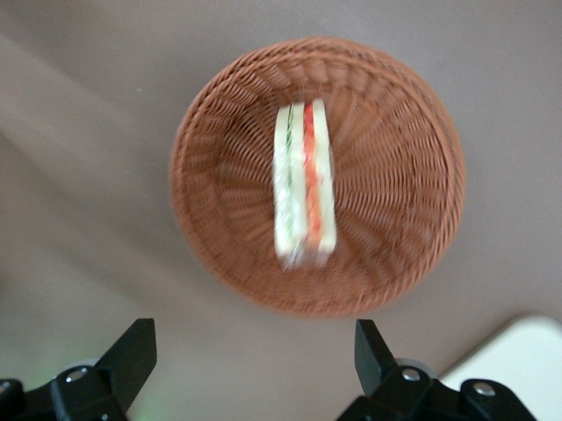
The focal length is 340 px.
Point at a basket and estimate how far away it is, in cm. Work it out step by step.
Location: (395, 114)
Opposite edges: (194, 100), (442, 253)
Span in pixels = √((442 − 194)² + (253 − 100)²) = 291 px
Real span ≈ 28.6 cm
Depth = focal length × real span ÷ span in pixels = 340 × 28.6 ÷ 291 = 33.4 cm
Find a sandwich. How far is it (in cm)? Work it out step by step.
Location: (304, 182)
Opposite edges: (273, 185), (332, 181)
Span in pixels = √((332 − 273)² + (185 − 181)²) = 59 px
Real span ≈ 5.1 cm
Depth = focal length × real span ÷ span in pixels = 340 × 5.1 ÷ 59 = 29.4 cm
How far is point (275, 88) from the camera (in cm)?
34.2
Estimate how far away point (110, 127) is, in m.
0.40
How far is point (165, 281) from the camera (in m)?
0.47
